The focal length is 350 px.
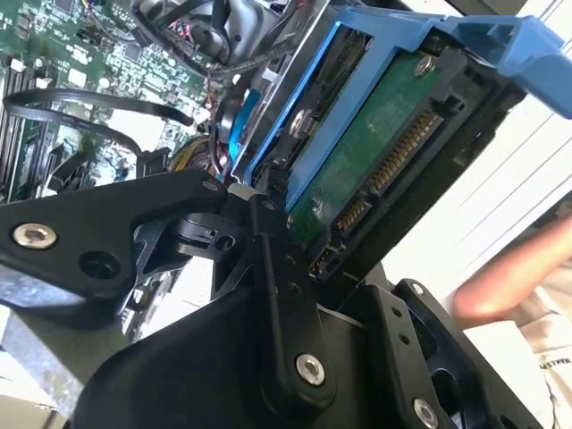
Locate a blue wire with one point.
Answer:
[234,125]

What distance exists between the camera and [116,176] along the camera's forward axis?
358 mm

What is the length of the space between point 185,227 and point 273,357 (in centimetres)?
5.1

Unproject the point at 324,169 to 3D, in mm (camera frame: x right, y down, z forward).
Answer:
(14, -16, 125)

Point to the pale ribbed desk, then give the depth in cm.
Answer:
(527, 179), 39.1 cm

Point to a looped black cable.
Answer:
(101, 100)

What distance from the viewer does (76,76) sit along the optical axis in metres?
0.31

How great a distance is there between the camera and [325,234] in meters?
0.11

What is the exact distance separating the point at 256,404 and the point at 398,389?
29 mm

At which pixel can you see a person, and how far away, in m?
(505, 280), 0.586 m

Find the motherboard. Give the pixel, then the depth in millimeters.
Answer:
(81, 54), 298 millimeters

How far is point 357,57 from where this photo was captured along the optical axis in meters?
0.14

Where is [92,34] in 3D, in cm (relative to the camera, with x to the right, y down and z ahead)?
(-16.0, -14.9, 29.1)

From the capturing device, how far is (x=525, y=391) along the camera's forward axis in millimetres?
555

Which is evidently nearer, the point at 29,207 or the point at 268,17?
the point at 29,207

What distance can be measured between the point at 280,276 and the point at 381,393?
0.03 metres

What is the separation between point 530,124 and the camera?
1.171 ft

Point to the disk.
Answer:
(375, 152)

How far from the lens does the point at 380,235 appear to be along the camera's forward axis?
101 mm

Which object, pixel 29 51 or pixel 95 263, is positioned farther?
pixel 29 51

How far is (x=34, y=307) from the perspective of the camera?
2.37 inches

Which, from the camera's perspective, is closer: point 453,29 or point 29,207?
point 29,207

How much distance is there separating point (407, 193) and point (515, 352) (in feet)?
2.06
